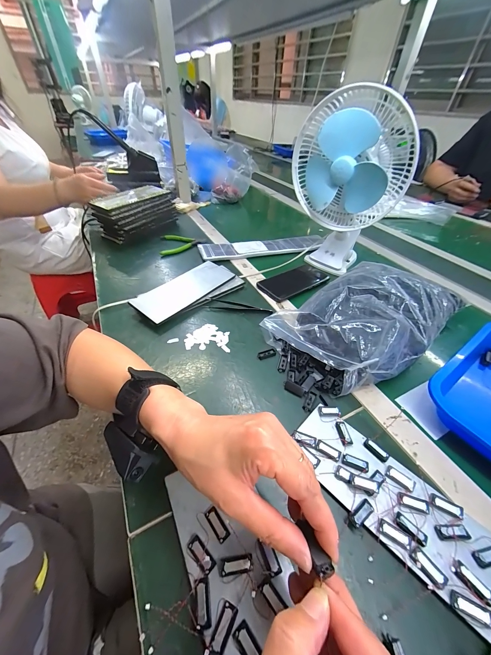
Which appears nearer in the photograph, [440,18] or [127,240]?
[127,240]

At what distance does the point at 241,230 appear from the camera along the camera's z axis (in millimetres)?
942

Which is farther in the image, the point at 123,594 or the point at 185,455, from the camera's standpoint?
the point at 123,594

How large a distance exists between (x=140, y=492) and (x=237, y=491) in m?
0.142

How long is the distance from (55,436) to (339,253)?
1.233 meters

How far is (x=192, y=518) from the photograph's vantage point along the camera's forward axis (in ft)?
0.768

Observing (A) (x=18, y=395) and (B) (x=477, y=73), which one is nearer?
(A) (x=18, y=395)

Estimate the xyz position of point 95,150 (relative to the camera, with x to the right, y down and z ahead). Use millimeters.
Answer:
(-1061, -1255, 1740)

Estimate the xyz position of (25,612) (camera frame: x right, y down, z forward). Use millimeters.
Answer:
(-182, 236, 204)

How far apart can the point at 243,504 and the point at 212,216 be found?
95.1 centimetres

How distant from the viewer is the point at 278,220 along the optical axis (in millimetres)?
889

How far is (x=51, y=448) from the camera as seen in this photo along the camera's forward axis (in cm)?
96.0

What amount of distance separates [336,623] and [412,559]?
14.1 cm

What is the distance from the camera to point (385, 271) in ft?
1.469

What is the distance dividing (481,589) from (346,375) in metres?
0.207

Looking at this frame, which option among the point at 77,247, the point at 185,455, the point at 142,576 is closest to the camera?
the point at 185,455

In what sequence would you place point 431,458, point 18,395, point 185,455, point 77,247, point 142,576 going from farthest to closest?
point 77,247, point 431,458, point 18,395, point 142,576, point 185,455

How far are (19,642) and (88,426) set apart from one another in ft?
3.158

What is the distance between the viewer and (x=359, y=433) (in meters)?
0.300

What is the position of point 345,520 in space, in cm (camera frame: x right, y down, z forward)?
(9.8, 18.9, 24.0)

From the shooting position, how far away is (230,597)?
0.197 metres

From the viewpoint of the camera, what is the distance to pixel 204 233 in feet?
2.349

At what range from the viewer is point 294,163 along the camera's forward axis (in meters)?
0.502
